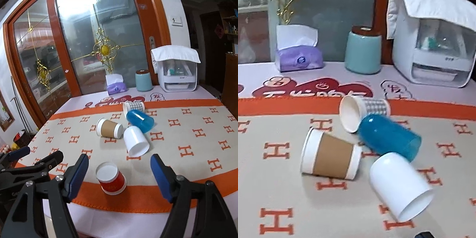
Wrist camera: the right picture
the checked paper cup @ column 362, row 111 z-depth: 18.0 in.
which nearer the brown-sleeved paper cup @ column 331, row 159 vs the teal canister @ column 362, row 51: The brown-sleeved paper cup.
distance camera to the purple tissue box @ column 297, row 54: 27.9 in.
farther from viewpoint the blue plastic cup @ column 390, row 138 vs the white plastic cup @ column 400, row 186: The blue plastic cup.
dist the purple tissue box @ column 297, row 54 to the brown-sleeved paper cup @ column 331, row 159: 18.0 in.
